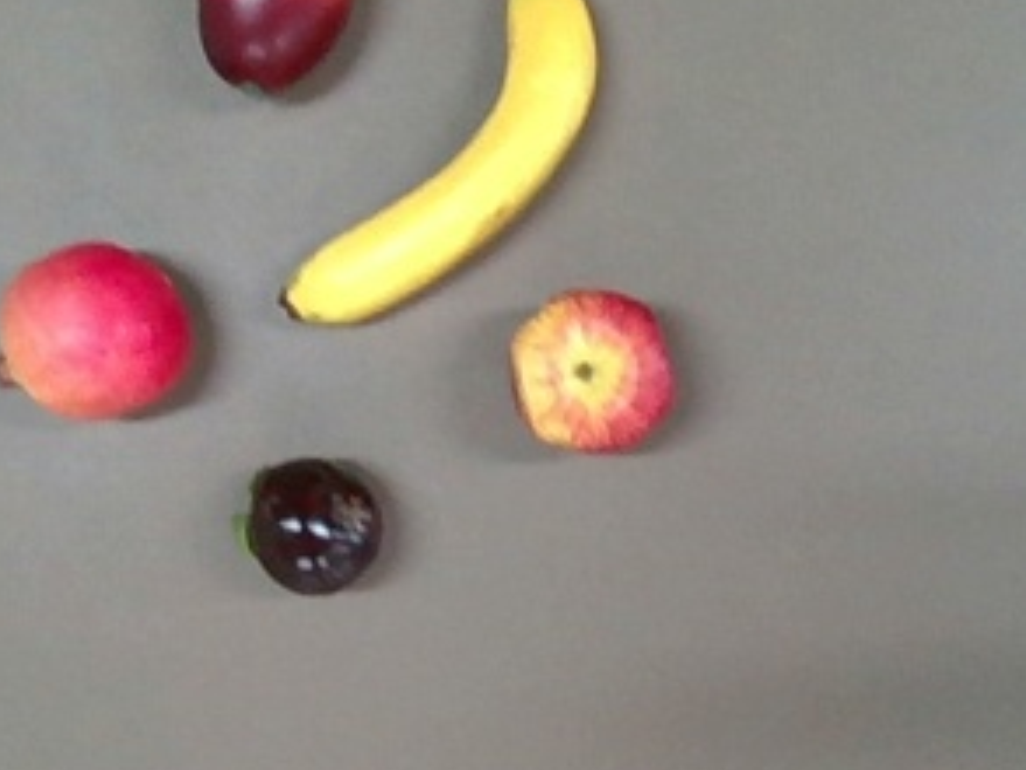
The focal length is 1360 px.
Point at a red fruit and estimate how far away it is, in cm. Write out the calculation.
Pixel: (99, 341)
Edge pixels: (2, 301), (188, 363)
Apparent size = √((188 - 2)² + (363 - 301)²) = 196 px
Real size ≈ 8.0 cm
Depth = focal length · real size / apparent size = 1360 · 8.0 / 196 = 55.5 cm
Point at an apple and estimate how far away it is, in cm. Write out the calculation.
Pixel: (597, 379)
Edge pixels: (513, 369), (674, 369)
Apparent size = 674 - 513 = 161 px
Real size ≈ 6.7 cm
Depth = focal length · real size / apparent size = 1360 · 6.7 / 161 = 56.6 cm
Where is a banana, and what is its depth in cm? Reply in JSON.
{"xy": [379, 264], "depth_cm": 57.8}
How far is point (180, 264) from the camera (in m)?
0.619
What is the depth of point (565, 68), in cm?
56.6
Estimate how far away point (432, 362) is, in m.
0.621
